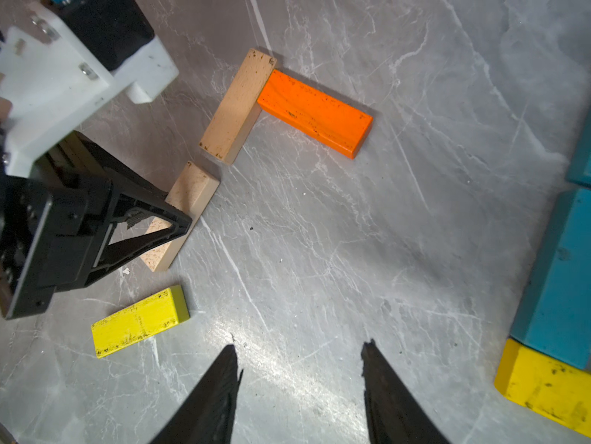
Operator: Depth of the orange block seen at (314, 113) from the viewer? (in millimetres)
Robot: 189 mm.
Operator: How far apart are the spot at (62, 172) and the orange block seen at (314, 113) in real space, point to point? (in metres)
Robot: 0.153 m.
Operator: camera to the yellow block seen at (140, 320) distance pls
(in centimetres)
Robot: 21.8 cm.
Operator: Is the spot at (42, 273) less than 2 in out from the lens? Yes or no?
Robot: No.
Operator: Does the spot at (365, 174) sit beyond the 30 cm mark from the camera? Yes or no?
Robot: No.
